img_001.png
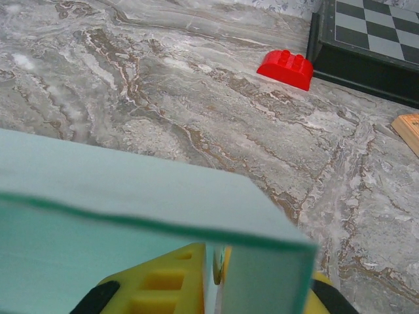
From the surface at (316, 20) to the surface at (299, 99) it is 180mm.
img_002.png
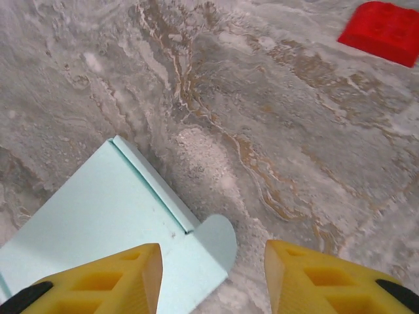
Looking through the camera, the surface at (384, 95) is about 209mm away.
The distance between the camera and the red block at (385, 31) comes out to 199mm.
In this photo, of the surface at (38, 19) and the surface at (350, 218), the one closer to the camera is the surface at (350, 218).
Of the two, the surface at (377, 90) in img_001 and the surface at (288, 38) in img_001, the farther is the surface at (288, 38) in img_001.
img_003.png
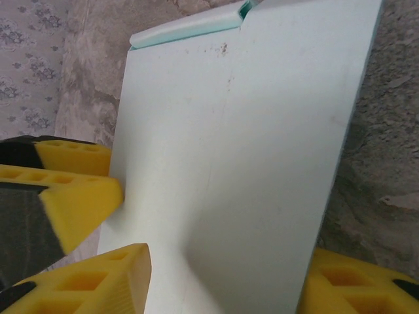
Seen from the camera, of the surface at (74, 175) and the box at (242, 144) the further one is the surface at (74, 175).
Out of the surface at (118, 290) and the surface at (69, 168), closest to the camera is the surface at (118, 290).
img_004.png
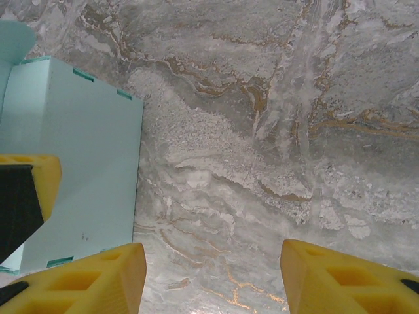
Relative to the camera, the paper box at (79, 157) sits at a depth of 202mm.
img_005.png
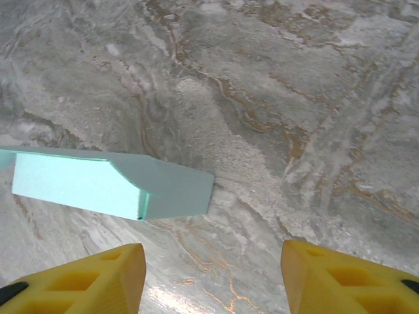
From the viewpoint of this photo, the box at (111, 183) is 180mm away.
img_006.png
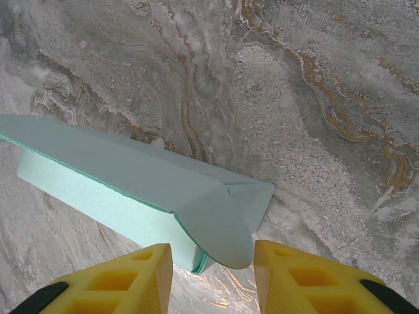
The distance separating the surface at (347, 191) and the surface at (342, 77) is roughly 86mm.
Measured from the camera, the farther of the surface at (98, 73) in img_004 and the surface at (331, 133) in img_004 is the surface at (98, 73) in img_004.
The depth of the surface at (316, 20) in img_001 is 380mm.
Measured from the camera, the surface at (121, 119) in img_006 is 277mm away.
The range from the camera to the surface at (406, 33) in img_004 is 165mm.
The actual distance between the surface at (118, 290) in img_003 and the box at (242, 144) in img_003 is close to 54mm.
